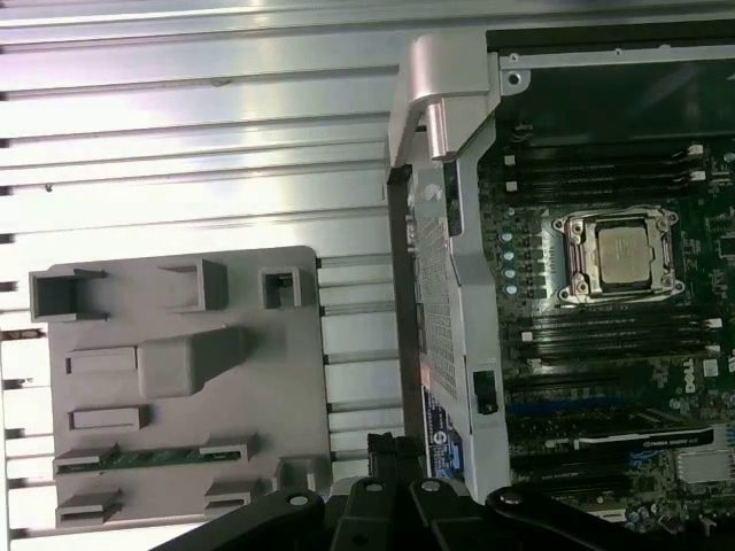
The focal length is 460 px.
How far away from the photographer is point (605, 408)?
338mm

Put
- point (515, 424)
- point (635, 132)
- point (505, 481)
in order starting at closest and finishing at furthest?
point (505, 481) → point (515, 424) → point (635, 132)

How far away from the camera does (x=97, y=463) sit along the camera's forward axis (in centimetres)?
33.8

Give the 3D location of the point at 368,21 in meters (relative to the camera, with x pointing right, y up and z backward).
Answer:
(0.002, 0.222, -0.384)

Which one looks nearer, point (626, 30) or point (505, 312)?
point (626, 30)

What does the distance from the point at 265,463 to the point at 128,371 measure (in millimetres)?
132

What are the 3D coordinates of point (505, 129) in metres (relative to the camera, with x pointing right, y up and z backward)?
(0.099, 0.109, -0.321)

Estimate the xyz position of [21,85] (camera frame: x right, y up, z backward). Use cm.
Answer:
(-28.8, 16.5, -37.6)

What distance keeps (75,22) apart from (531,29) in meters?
0.377

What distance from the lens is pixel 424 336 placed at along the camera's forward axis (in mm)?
330

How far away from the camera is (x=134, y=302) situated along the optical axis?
1.190 feet

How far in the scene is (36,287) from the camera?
325 mm

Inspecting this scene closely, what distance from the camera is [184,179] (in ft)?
1.234

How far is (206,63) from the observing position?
380mm

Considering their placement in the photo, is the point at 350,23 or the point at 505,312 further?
the point at 350,23

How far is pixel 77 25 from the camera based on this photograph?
0.379 metres

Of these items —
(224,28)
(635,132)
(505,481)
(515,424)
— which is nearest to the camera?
(505,481)

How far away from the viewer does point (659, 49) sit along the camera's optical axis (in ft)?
0.705

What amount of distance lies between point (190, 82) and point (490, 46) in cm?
27.2

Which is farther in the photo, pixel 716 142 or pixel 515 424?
pixel 716 142

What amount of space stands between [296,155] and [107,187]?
6.28 inches

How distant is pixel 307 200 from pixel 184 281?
11.9 cm

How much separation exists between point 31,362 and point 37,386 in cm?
2.0
